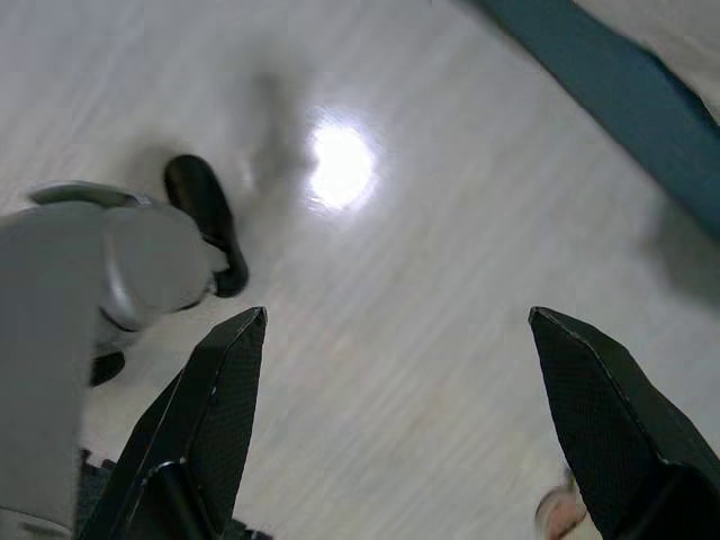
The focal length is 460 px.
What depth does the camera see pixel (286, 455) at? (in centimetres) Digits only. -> 68.0
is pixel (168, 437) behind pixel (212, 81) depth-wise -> no
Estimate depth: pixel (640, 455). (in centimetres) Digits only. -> 6.8
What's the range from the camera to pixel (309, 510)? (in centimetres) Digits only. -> 70.0
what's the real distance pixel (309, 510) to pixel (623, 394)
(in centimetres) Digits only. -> 73.4
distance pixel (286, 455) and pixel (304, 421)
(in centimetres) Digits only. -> 6.3
